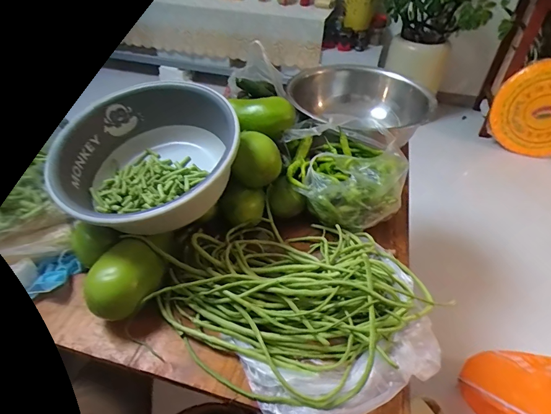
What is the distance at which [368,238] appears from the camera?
2.163ft

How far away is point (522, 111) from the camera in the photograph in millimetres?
1727

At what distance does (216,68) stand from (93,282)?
215.3 cm

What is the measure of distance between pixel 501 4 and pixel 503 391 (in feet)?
5.068

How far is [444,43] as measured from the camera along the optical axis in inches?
72.22

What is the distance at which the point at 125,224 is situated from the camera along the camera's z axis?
0.488 metres

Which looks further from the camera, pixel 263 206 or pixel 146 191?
pixel 263 206

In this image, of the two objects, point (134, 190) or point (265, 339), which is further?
point (134, 190)

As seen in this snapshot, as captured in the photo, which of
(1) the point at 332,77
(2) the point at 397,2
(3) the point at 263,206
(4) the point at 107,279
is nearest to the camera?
(4) the point at 107,279

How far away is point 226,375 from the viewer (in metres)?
0.503

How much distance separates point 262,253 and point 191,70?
2245 millimetres

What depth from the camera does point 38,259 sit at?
0.597 m

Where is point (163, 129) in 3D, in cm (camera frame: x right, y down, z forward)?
(-22.3, -15.4, 71.0)

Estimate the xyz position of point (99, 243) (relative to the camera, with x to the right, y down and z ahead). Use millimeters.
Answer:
(-288, 59, 583)

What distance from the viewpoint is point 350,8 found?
6.478ft

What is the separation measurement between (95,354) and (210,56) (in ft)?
6.577

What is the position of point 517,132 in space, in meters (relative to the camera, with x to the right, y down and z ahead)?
(1.191, -0.364, 1.749)

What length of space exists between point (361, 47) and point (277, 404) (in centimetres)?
210.2

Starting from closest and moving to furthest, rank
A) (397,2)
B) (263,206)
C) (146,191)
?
1. (146,191)
2. (263,206)
3. (397,2)

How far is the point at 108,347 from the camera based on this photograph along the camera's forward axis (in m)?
0.520

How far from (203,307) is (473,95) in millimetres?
2258

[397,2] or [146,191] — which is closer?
[146,191]

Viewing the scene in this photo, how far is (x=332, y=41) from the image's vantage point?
206.9cm
